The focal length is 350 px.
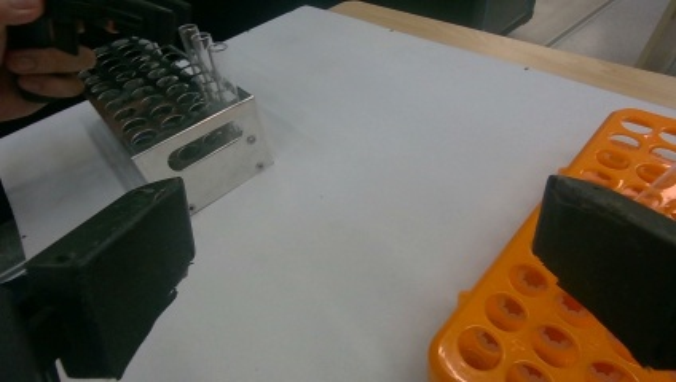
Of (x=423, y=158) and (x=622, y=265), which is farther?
(x=423, y=158)

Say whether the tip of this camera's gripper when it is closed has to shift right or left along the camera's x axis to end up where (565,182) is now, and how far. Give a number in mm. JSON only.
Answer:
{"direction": "right", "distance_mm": 41}

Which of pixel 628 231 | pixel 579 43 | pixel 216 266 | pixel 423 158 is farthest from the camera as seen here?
pixel 579 43

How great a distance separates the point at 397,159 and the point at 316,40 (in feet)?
0.932

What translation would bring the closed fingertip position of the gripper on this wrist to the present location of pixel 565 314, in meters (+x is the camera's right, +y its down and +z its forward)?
(0.096, 0.050, 0.046)

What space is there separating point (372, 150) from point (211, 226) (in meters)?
0.158

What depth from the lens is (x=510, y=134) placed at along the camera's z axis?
31.8 centimetres

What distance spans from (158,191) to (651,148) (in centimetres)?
28.5

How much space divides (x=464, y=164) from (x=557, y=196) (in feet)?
0.761

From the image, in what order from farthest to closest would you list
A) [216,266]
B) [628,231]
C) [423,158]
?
[423,158]
[216,266]
[628,231]

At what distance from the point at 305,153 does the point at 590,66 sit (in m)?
0.364

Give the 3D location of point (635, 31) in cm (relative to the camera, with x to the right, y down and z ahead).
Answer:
(153.2, -82.4, 177.4)

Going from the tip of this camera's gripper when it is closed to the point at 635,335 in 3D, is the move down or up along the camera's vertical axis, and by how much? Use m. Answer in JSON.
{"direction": "down", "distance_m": 0.021}

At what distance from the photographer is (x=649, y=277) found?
0.201 ft

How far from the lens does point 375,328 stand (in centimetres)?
21.2

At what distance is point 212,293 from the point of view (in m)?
0.243

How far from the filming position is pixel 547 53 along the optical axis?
44.6 centimetres

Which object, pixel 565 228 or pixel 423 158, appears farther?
pixel 423 158

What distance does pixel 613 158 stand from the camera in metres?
0.222

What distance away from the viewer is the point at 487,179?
28.5 centimetres

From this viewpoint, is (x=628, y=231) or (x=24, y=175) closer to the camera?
(x=628, y=231)

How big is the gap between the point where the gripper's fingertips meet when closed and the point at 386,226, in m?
0.156

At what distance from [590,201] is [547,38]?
2208 mm

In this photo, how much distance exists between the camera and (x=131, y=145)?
0.248 meters

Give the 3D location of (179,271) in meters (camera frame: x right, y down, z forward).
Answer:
(-0.036, 0.018, 0.078)

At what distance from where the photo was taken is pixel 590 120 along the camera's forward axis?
1.043ft

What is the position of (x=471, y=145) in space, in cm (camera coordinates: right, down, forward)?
(12.1, -4.1, 31.5)
